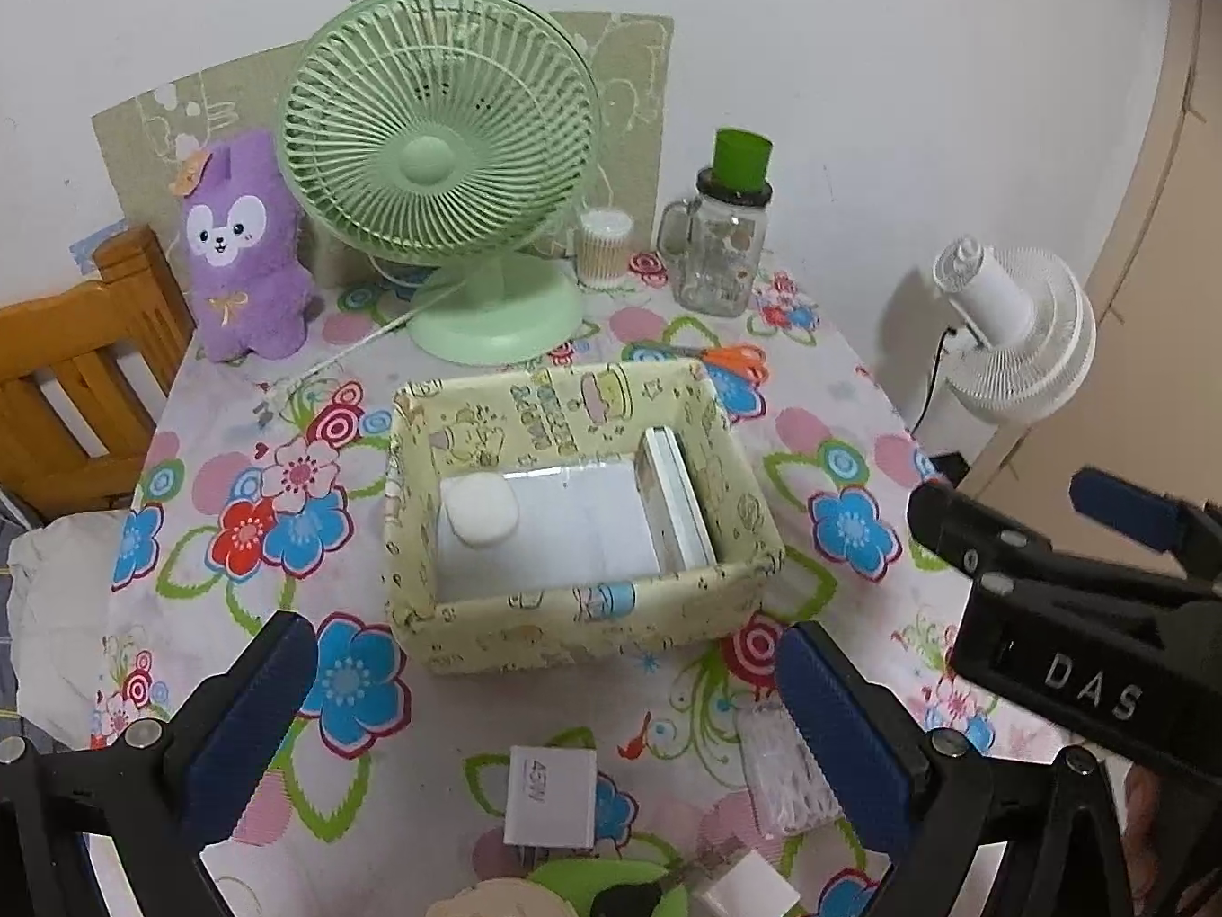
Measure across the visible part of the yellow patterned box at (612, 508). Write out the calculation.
Actual size ≈ 19.5 cm
Edge pixels: (386, 535), (759, 492)
Size in the image = √((759 - 386)² + (535 - 492)²) = 375 px
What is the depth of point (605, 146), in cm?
51.5
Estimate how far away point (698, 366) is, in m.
0.342
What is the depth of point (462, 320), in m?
0.497
